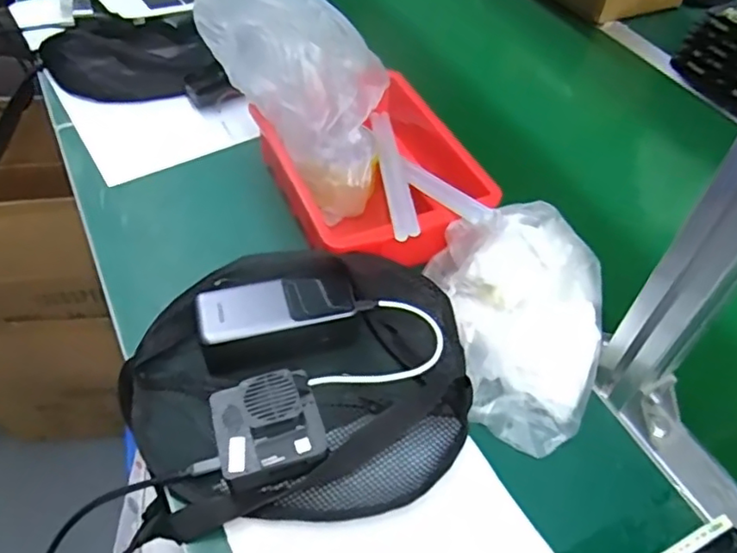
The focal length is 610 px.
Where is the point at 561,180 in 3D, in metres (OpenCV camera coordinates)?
(0.338, -0.168, 1.070)

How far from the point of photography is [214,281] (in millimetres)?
530

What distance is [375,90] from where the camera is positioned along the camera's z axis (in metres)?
0.61

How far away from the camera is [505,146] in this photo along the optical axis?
3.699 feet

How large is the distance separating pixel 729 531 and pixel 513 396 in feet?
0.58

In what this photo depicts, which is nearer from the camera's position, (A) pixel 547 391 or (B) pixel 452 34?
(A) pixel 547 391

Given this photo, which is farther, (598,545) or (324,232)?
(324,232)

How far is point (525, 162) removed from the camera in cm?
111.0

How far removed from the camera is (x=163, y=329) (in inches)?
20.61

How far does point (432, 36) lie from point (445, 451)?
3.085ft

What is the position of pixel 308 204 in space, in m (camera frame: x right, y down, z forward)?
(-0.055, -0.065, 0.553)

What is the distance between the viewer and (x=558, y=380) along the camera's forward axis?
0.50m

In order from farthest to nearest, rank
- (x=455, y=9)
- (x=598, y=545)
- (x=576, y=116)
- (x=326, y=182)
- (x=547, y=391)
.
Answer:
(x=455, y=9), (x=576, y=116), (x=326, y=182), (x=547, y=391), (x=598, y=545)

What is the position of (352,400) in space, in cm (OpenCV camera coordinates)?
(-1.3, 10.1, 49.6)

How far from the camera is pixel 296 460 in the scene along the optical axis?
440 millimetres

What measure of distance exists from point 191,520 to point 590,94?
920 mm

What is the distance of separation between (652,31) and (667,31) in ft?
0.08

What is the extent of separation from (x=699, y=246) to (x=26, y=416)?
1230 millimetres

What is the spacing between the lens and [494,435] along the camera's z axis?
0.49m

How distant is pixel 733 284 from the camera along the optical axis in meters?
0.40

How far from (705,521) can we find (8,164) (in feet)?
3.01

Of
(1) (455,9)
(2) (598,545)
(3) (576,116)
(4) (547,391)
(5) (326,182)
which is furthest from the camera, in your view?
(1) (455,9)

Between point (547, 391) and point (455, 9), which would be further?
point (455, 9)
